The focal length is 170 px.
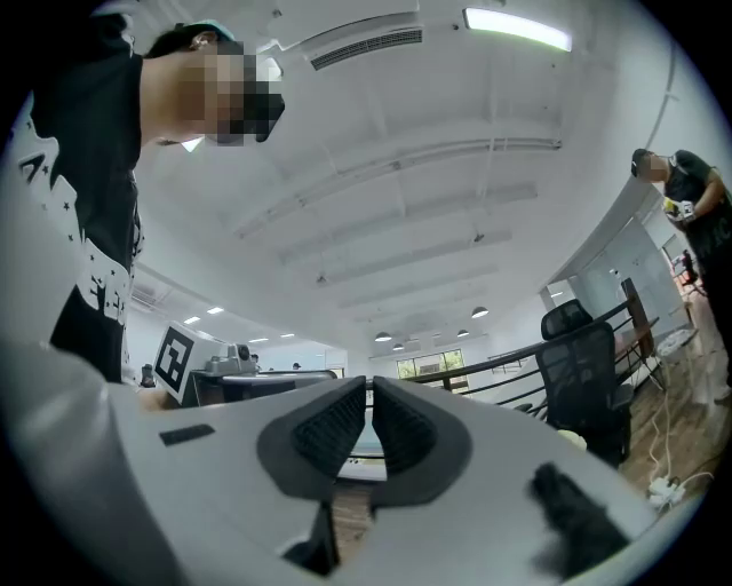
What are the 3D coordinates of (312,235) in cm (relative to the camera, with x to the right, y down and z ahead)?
(-117.1, -108.5, 318.3)

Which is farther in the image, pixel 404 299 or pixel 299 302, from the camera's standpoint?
pixel 404 299

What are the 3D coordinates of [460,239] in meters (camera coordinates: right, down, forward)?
(2.145, -1.234, 3.830)

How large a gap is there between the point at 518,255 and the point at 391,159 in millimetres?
4172

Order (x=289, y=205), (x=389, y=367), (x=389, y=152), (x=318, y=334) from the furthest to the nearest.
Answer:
(x=389, y=367) → (x=318, y=334) → (x=289, y=205) → (x=389, y=152)

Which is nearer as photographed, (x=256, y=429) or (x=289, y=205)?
(x=256, y=429)

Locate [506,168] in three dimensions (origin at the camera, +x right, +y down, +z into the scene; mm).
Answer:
(2279, -2073, 2103)

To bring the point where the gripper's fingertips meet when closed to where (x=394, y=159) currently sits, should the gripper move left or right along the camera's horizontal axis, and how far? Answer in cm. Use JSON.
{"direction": "right", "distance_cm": 28.3}

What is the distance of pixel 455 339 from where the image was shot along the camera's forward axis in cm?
691.8

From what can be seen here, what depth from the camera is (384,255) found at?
13.553 feet

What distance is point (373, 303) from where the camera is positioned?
5.90m

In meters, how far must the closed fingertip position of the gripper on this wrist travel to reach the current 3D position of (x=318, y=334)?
5.02

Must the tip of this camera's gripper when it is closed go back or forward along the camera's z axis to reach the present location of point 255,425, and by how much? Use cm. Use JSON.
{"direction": "back", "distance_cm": 6.3}

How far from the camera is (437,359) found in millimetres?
6758

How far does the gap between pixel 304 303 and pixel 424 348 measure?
17.436 ft

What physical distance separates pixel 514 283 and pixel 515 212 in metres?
2.27

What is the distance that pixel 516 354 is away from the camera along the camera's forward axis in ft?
4.33

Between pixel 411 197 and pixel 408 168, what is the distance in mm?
697

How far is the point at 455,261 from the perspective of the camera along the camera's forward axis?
454.1 centimetres

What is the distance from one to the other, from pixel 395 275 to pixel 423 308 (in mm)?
2527

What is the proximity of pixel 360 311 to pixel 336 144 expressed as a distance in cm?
523.4

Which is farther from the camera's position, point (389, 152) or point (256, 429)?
point (389, 152)

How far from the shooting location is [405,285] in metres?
5.44

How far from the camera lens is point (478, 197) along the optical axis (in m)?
2.69

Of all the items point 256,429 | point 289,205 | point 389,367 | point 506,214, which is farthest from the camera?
point 389,367

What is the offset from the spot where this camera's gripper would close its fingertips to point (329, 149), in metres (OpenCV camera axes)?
(-0.524, -1.819, 1.652)

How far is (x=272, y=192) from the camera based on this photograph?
2084 mm
